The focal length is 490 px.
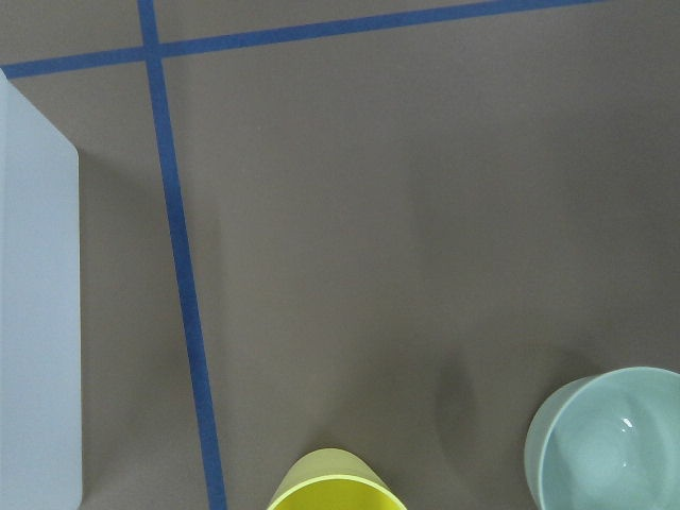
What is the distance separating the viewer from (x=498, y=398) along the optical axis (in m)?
0.299

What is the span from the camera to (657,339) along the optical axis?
31.0 centimetres

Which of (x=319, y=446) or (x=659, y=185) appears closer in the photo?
(x=319, y=446)

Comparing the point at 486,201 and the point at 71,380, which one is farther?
the point at 486,201

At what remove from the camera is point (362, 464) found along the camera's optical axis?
0.891ft

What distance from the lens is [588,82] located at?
1.073 feet

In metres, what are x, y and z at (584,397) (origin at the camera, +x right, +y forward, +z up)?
(0.148, 0.299, -0.085)

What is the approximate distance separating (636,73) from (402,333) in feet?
0.774

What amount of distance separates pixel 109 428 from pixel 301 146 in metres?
0.201

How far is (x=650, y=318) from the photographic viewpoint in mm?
311

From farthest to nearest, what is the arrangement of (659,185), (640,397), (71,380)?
(659,185) > (640,397) > (71,380)

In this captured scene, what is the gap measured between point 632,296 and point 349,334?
0.595ft

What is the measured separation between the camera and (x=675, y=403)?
0.946 feet

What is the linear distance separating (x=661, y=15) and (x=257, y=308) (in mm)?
337

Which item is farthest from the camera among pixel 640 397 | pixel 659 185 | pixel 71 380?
pixel 659 185

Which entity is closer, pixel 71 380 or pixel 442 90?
pixel 71 380

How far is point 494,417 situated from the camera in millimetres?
297

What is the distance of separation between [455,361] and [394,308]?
4.9 centimetres

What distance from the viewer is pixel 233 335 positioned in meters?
0.293

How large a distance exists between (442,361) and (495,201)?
0.106m

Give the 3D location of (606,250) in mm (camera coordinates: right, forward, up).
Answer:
(169, 314, 5)

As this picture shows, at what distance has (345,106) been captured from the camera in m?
0.314

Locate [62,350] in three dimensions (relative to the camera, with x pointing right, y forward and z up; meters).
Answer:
(-0.148, 0.263, -0.049)
